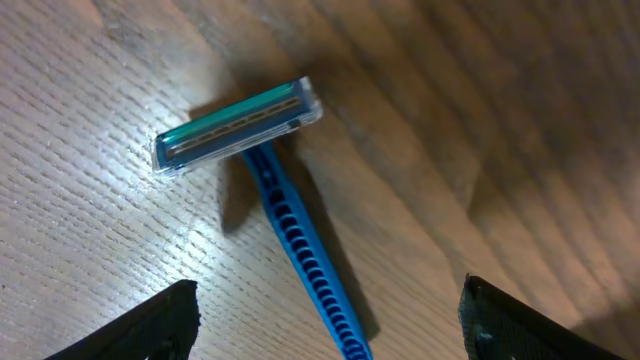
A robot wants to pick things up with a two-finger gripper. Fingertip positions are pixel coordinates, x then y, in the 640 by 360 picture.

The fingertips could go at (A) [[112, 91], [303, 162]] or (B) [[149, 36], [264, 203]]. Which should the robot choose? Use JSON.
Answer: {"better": "B", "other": "slips"}

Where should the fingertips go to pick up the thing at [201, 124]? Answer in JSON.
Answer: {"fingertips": [[210, 62], [263, 172]]}

